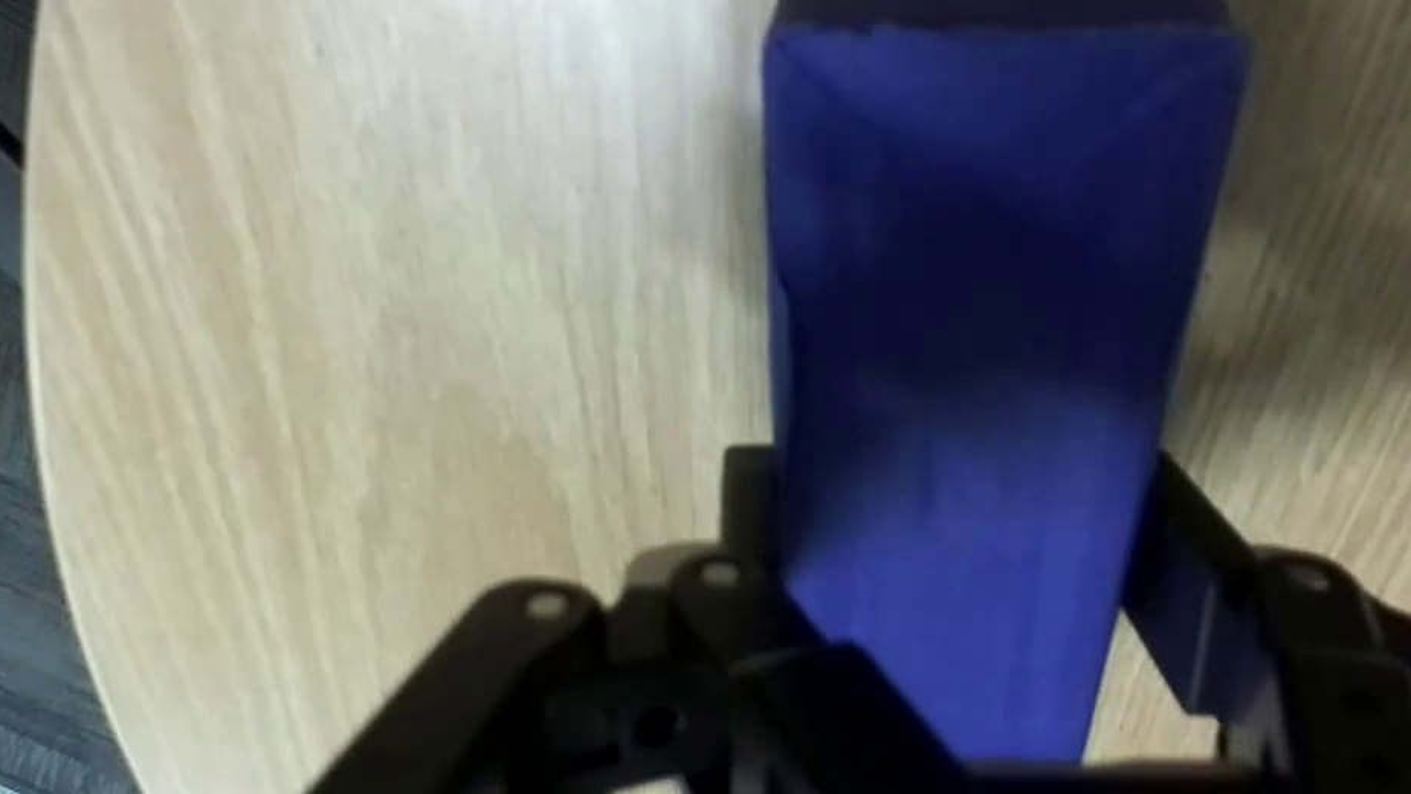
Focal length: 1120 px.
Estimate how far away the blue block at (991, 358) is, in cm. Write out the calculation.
Physical span ≈ 4.9 cm
Opposite edges: (771, 357), (1176, 359)
Span in pixels = √((1176 - 771)² + (359 - 357)²) = 405 px
Distance from the camera = focal length · physical span / span in pixels = 1120 · 4.9 / 405 = 13.6 cm
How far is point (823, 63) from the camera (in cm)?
12.0
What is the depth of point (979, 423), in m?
0.14
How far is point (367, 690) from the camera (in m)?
0.25
